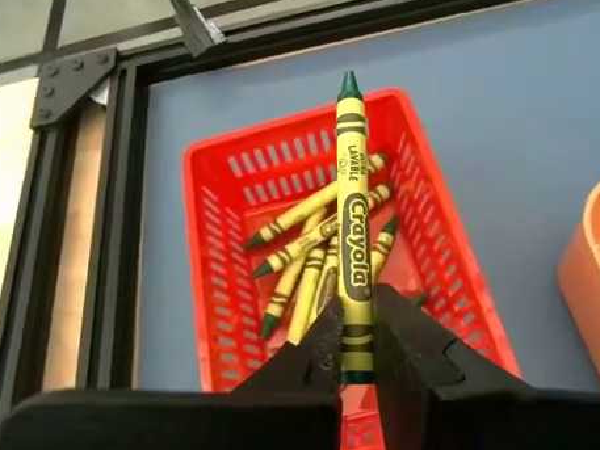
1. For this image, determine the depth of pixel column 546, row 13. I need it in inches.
about 11.2 inches
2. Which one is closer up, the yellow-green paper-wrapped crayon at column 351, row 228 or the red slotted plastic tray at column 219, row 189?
the yellow-green paper-wrapped crayon
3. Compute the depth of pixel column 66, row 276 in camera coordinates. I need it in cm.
about 26.4 centimetres
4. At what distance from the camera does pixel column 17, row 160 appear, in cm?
about 31.5 centimetres
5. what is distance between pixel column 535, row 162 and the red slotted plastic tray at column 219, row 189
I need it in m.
about 0.179 metres
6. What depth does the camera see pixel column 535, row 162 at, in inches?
about 9.5 inches
